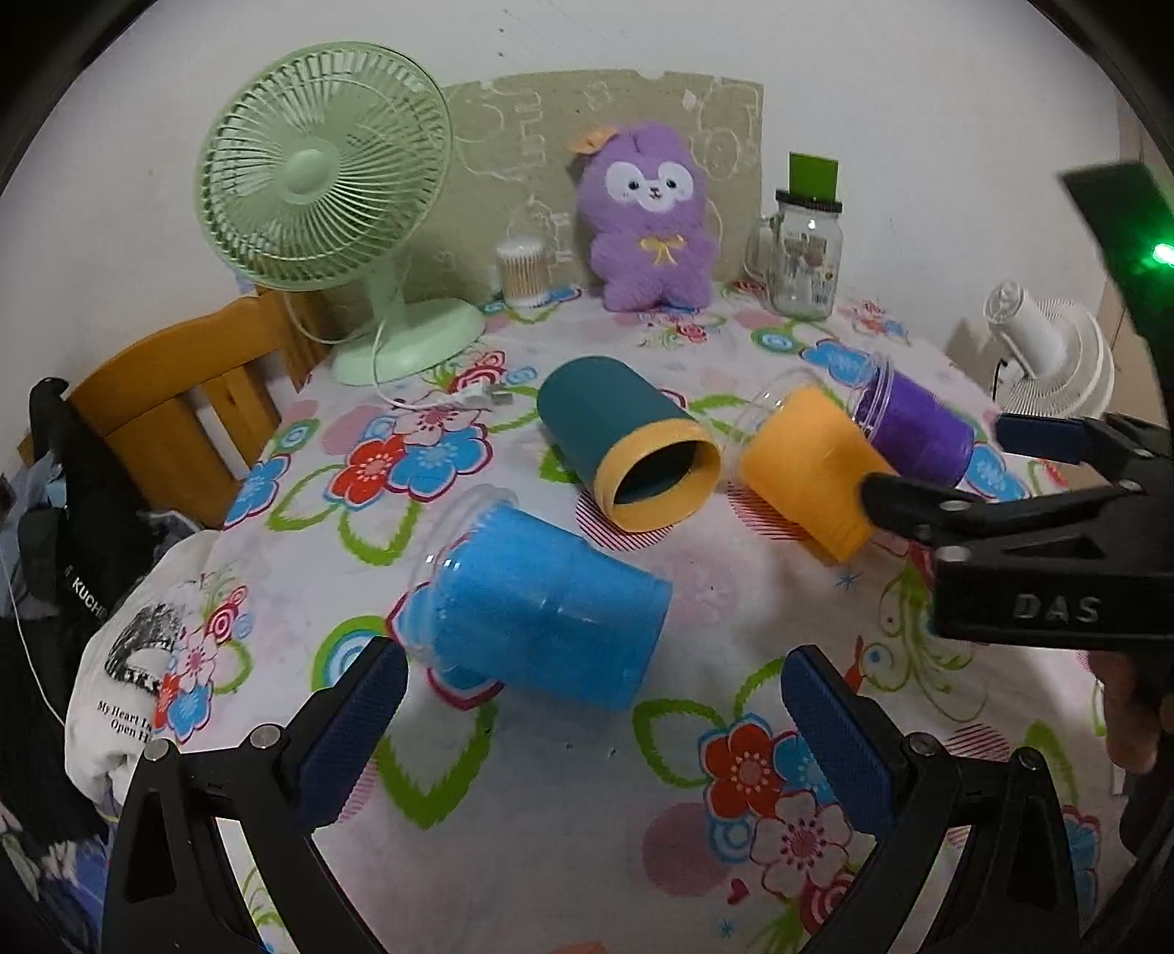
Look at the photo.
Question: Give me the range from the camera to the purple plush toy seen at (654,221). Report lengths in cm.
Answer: roughly 38.1 centimeters

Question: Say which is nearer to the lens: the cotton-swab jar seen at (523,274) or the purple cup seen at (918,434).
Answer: the purple cup

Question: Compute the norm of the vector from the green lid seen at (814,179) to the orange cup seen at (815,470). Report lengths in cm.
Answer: roughly 35.7 centimeters

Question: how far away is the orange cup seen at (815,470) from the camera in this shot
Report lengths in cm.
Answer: roughly 19.2 centimeters

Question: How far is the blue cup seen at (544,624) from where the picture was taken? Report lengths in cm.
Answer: roughly 14.3 centimeters

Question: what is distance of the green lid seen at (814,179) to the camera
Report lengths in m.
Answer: roughly 0.318 meters

